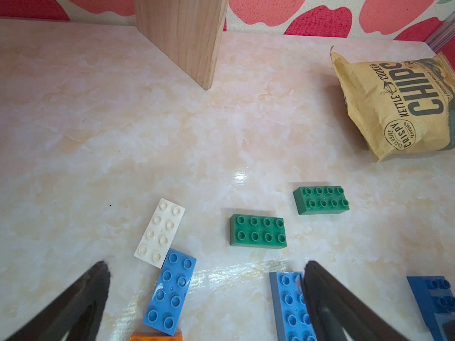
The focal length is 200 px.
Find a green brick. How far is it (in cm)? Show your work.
Pixel: (255, 231)
Edges: (230, 229), (285, 233)
Size in the image = sqrt((285 - 230)^2 + (233 - 229)^2) = 55 px
Real size: about 6.6 cm
Depth = focal length * real size / size in the image = 200 * 6.6 / 55 = 24.0 cm
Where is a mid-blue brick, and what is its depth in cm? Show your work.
Pixel: (167, 299)
Edges: (155, 286), (185, 297)
Size in the image = sqrt((185 - 155)^2 + (297 - 286)^2) = 32 px
Real size: about 3.1 cm
Depth = focal length * real size / size in the image = 200 * 3.1 / 32 = 19.4 cm
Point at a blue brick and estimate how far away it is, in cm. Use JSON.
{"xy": [431, 288], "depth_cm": 23.6}
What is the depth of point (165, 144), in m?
0.301
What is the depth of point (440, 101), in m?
0.311
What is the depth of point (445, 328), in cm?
22.0
